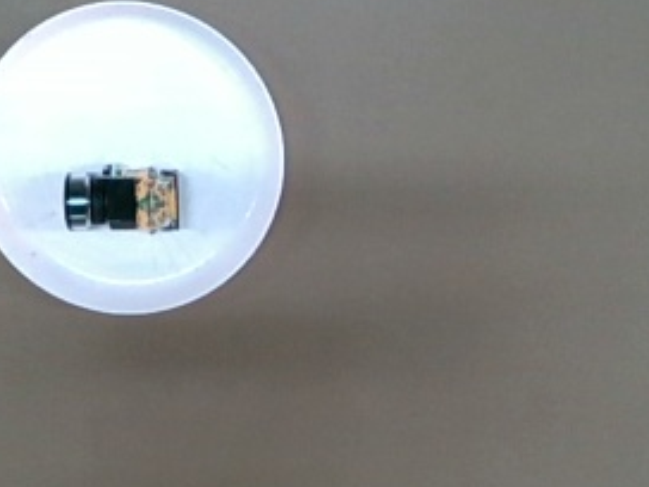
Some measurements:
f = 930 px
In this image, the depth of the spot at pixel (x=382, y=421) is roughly 60.5 centimeters.
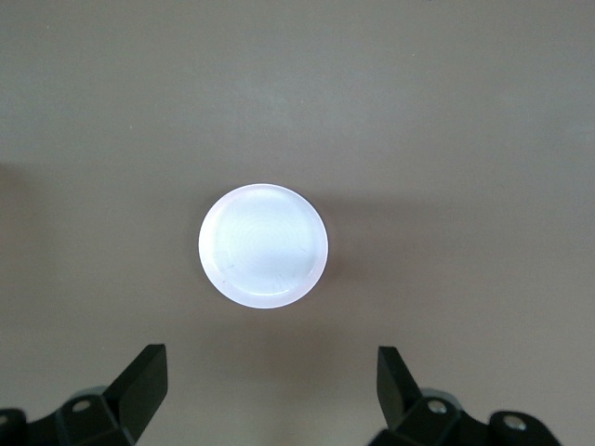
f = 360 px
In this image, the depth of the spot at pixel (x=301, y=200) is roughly 50.4 centimeters.
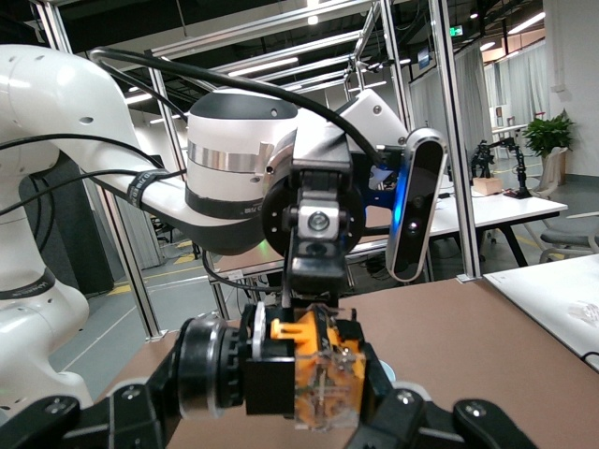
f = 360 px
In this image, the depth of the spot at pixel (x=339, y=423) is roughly 12.4 centimeters.
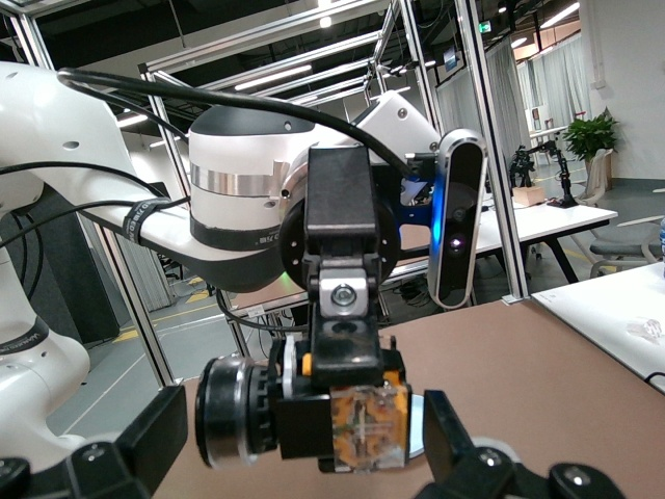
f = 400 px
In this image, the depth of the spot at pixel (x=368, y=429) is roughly 16.3 centimeters.
